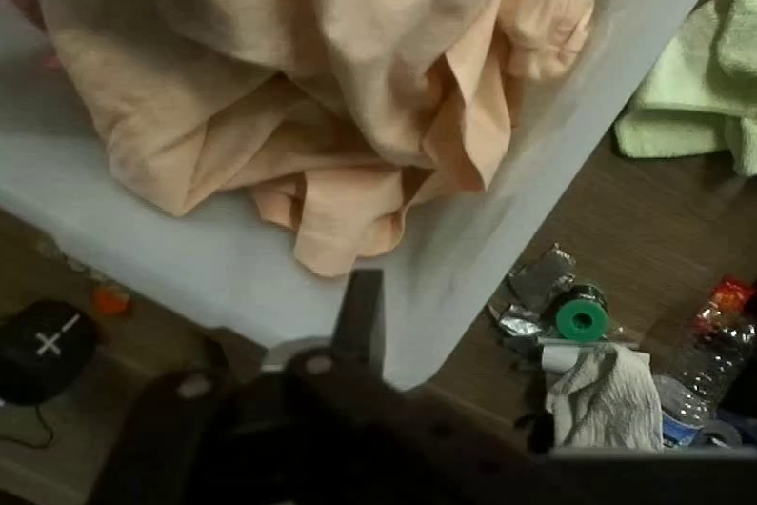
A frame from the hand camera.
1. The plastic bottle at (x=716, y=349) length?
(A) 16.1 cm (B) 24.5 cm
A
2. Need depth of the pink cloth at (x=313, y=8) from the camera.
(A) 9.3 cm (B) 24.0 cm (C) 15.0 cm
B
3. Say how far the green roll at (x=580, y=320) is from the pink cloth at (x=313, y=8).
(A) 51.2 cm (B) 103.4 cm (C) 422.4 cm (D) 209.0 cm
A
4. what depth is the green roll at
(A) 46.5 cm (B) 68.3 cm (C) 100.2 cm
B
